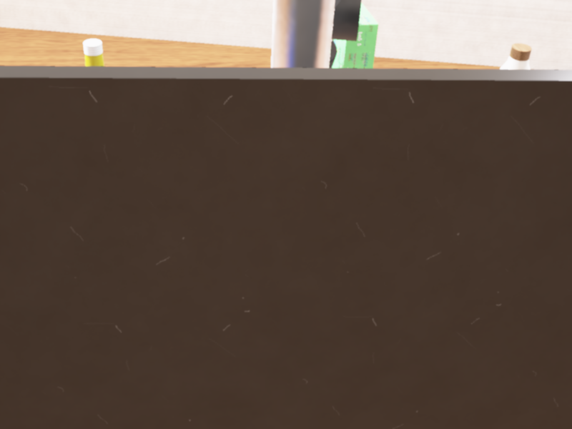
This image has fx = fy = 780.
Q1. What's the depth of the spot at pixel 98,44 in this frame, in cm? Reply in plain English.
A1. The camera is separated from the spot at pixel 98,44 by 129.4 cm.

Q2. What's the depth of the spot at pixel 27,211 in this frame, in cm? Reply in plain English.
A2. The camera is separated from the spot at pixel 27,211 by 65.7 cm.

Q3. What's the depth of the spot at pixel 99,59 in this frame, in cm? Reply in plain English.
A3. The camera is separated from the spot at pixel 99,59 by 130.7 cm.

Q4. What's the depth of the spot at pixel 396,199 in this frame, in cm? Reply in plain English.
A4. The camera is separated from the spot at pixel 396,199 by 68.3 cm.

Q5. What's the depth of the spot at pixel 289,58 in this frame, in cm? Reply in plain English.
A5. The camera is separated from the spot at pixel 289,58 by 93.4 cm.

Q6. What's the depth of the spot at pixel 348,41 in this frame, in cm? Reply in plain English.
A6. The camera is separated from the spot at pixel 348,41 by 127.9 cm.

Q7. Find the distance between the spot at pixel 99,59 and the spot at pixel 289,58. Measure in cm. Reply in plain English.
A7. Going straight from the spot at pixel 99,59 to the spot at pixel 289,58 covers 49.5 cm.

